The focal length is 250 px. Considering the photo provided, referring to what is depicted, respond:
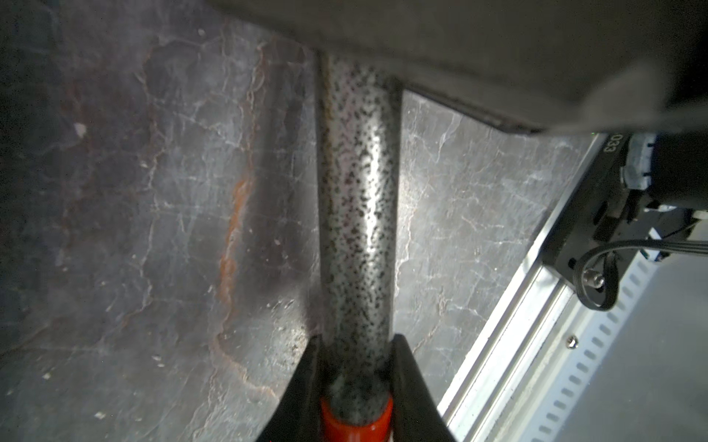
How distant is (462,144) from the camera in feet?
0.438

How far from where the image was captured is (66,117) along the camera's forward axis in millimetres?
88

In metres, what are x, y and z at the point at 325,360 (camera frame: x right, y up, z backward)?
(-0.009, -0.038, -0.070)

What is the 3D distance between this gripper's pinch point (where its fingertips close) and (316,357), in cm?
2.7

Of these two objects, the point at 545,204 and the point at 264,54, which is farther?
the point at 545,204

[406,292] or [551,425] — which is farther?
[551,425]

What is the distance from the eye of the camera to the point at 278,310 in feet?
0.396

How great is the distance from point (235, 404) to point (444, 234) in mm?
136

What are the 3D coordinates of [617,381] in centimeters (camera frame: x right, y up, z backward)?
(22.5, -13.3, -21.2)

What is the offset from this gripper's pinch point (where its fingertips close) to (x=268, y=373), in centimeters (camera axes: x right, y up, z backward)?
(-4.4, -2.4, -2.9)

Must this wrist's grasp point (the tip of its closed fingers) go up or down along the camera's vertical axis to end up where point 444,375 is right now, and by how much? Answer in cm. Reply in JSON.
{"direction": "down", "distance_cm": 4.5}

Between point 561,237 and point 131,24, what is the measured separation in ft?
0.776

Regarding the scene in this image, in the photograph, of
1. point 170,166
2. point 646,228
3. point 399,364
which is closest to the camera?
point 399,364

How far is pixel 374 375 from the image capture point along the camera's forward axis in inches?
2.66

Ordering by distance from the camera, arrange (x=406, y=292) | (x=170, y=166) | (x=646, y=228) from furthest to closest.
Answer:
(x=646, y=228)
(x=406, y=292)
(x=170, y=166)

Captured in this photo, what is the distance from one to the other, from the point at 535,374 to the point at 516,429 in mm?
43

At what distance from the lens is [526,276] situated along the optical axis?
0.164m

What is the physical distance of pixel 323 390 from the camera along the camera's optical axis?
73 millimetres

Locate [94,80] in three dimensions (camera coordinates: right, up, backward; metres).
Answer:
(-0.093, 0.045, -0.088)

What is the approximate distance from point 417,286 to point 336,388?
3.30 inches

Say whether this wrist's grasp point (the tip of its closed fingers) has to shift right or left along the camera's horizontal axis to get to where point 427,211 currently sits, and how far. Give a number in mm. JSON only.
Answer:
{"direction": "right", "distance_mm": 39}

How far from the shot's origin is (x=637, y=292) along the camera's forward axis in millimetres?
197

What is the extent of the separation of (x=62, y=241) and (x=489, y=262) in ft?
0.666

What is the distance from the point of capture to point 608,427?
222 millimetres

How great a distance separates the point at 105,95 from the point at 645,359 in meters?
0.404

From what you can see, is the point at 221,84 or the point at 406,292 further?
the point at 406,292

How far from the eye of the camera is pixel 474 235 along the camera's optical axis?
0.146 meters
